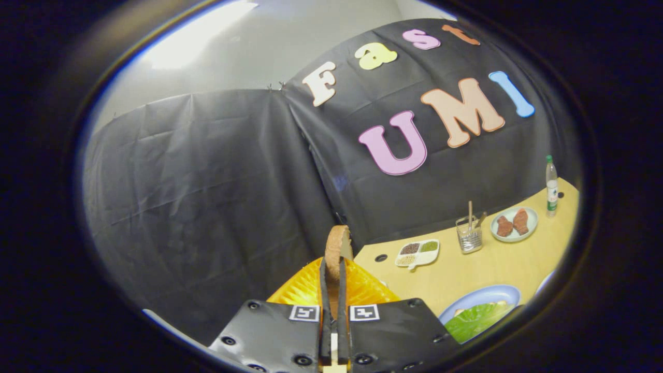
what is distance between the point at (x=424, y=267) and the wooden table at (x=466, y=270)
I need it in millimetres. 157 millimetres
Say whether the point at (x=209, y=254) is located less than 330 millimetres from the camera that shot this. (yes/no) no
